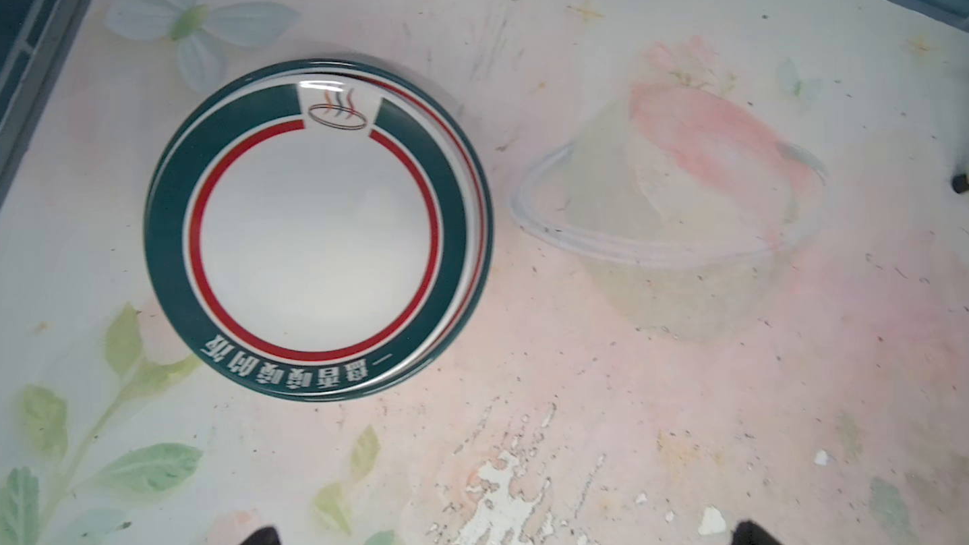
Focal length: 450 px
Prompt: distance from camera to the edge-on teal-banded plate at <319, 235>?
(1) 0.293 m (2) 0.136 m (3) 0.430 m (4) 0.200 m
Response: 1

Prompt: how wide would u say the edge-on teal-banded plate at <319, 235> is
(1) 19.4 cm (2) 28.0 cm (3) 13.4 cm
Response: 1

